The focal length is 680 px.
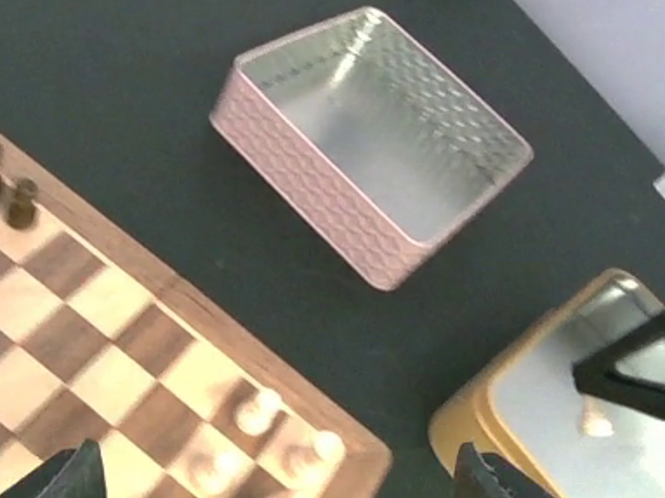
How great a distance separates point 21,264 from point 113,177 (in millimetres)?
99

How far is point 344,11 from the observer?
61.7 cm

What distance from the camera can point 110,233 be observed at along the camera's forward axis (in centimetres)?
34.6

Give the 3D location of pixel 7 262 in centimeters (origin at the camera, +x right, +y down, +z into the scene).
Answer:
(-15.5, 0.7, 31.3)

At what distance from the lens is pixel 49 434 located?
278mm

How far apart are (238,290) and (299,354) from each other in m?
0.051

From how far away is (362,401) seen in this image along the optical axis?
38.7 cm

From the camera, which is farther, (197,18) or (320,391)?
(197,18)

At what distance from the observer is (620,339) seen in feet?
1.129

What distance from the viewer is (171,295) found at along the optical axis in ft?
1.120

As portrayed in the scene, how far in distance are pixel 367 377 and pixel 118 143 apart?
208 millimetres

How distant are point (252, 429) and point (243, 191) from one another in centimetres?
17.4

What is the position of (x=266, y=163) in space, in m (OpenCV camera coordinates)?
(-0.043, -0.055, 0.443)

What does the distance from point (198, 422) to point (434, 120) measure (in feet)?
1.111

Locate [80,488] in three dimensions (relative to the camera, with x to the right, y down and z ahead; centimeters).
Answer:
(-3.1, 3.0, 8.2)

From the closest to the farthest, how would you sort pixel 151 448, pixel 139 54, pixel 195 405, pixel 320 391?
pixel 151 448
pixel 195 405
pixel 320 391
pixel 139 54

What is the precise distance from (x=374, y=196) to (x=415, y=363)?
127mm

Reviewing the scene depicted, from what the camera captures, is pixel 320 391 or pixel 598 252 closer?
pixel 320 391

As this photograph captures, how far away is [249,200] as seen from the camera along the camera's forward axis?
436mm

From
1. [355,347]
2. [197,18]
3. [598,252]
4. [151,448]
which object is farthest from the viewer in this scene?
[598,252]

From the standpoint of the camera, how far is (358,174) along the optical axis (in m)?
0.493

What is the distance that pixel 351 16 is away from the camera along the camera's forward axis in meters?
0.523

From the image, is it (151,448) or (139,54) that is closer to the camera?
(151,448)
